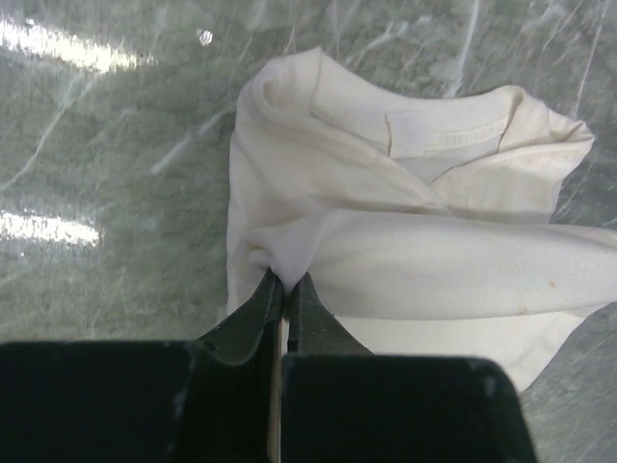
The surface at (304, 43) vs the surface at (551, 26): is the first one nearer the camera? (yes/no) yes
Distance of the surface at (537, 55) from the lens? 0.240 m
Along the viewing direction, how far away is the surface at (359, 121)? 0.205 m
